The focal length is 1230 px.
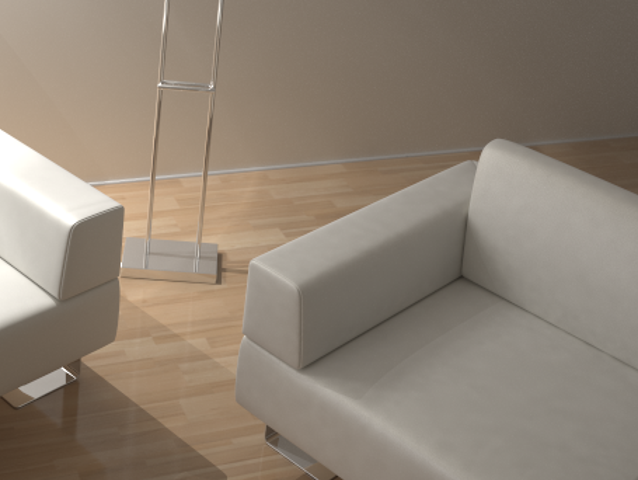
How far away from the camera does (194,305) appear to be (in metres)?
3.75

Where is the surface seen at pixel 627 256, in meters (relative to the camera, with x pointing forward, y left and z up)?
(2.97, -0.72, -0.03)

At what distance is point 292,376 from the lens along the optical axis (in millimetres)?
2904

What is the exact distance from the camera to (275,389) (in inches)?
116

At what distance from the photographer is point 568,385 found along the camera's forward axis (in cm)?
292

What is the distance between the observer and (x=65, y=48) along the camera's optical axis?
400 cm

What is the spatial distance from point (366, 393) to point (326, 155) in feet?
6.26

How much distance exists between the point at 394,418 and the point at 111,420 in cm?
84

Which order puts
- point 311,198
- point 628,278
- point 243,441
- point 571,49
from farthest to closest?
point 571,49 > point 311,198 > point 243,441 > point 628,278

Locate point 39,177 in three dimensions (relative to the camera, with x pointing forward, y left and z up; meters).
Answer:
(3.08, 0.69, 0.15)

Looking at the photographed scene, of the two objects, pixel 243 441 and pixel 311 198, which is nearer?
pixel 243 441

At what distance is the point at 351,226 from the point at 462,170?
0.49 metres

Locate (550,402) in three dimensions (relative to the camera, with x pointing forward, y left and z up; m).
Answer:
(2.86, -0.51, -0.34)

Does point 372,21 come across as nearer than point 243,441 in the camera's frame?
No

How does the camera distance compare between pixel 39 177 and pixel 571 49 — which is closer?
pixel 39 177

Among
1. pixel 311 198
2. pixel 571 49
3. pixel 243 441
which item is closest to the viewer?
pixel 243 441

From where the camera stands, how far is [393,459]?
276 centimetres

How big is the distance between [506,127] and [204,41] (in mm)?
1367

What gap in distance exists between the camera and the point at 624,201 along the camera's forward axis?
9.84 feet

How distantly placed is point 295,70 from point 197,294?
995mm

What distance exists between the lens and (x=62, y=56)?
4007mm

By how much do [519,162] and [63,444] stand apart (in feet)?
4.31

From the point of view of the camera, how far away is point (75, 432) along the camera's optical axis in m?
3.21
